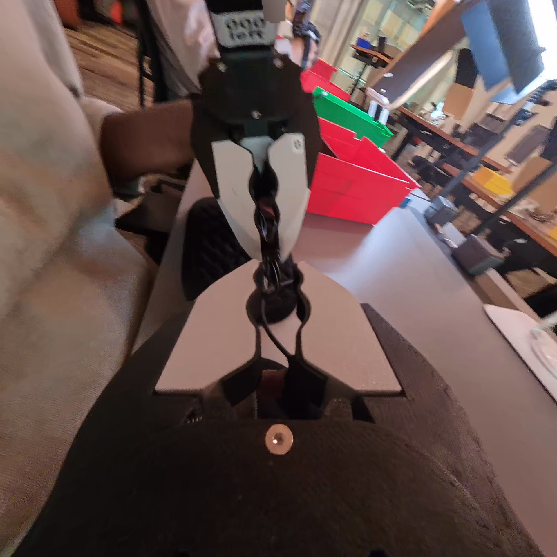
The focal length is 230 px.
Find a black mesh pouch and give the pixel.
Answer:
[211,256]

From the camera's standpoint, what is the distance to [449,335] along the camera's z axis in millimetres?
342

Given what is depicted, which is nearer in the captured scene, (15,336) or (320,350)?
(320,350)

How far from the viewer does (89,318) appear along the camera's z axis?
0.554 ft

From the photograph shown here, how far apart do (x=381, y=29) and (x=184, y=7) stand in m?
6.639

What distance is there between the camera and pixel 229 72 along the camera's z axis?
16.5 cm

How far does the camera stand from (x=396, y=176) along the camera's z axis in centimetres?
46.8

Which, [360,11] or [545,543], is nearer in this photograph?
[545,543]

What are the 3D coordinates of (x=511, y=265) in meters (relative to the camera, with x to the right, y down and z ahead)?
(1.781, -0.101, 1.788)

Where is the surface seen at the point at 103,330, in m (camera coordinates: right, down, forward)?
(-0.129, 0.039, 0.172)

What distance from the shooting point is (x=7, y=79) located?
11.7 cm

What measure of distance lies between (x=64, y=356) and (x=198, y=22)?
0.790 metres

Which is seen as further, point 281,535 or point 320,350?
point 320,350

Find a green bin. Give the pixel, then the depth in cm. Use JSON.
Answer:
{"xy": [346, 117], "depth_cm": 76.2}

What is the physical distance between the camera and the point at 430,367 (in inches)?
2.77

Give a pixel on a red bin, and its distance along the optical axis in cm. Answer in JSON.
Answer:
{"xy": [355, 184], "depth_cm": 38.1}

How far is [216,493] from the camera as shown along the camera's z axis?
0.042 metres

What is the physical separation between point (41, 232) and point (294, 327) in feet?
0.666

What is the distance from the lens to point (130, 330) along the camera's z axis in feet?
0.611

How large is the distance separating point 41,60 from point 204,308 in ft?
0.616
